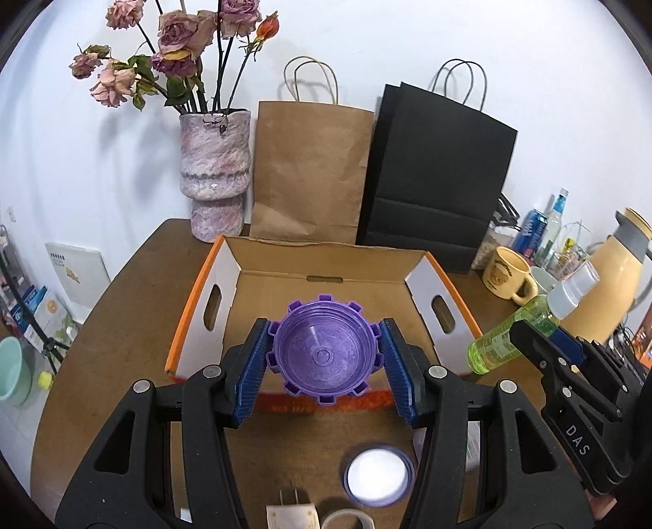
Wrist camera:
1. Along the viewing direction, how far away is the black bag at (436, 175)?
Approximately 378 mm.
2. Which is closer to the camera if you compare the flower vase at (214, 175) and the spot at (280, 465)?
The spot at (280, 465), by the look of it.
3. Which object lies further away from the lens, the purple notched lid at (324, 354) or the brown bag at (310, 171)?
That's the brown bag.
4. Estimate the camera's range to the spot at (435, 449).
I'd say 43 mm.
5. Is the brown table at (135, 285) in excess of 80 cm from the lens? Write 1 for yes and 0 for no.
0
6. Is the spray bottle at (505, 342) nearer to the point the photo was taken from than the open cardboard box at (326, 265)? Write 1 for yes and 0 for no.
1
